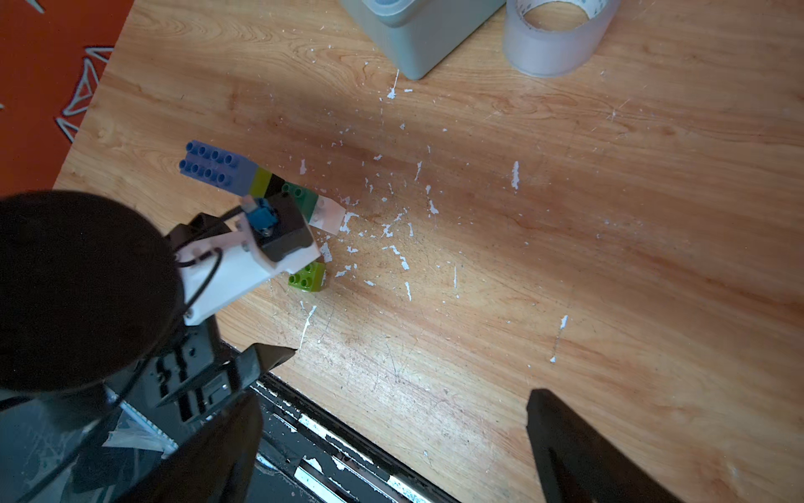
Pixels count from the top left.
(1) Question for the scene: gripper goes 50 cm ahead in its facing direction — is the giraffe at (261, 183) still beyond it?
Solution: Nope.
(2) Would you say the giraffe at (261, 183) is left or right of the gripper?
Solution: left
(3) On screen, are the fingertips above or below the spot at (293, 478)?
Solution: Above.
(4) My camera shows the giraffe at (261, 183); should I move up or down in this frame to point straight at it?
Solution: up
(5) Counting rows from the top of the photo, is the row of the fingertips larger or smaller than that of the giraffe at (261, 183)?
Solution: Larger.
